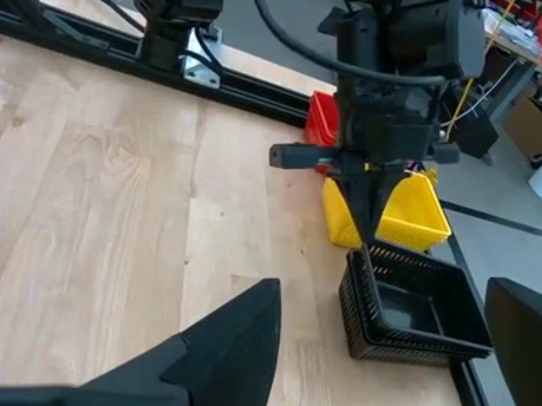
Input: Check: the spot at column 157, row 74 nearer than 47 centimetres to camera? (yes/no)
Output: no
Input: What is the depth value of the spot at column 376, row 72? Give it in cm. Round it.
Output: 35 centimetres
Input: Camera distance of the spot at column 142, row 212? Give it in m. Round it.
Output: 0.48 metres
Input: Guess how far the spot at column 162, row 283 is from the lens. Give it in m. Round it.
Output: 0.43 metres
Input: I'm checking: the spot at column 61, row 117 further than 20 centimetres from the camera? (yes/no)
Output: yes
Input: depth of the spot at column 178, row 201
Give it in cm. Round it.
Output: 51 centimetres
